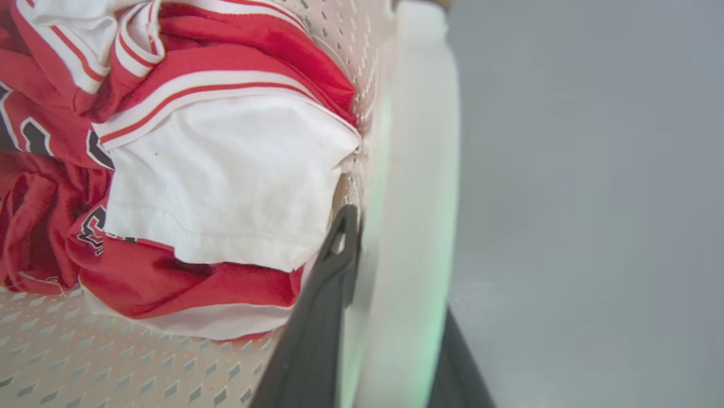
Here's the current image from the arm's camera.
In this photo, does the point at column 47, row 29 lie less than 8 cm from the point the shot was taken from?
no
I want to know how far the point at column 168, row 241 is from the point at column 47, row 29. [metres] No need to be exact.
0.14
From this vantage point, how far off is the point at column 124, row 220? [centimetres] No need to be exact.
18
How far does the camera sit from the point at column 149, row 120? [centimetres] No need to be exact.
17
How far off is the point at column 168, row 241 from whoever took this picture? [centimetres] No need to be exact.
18
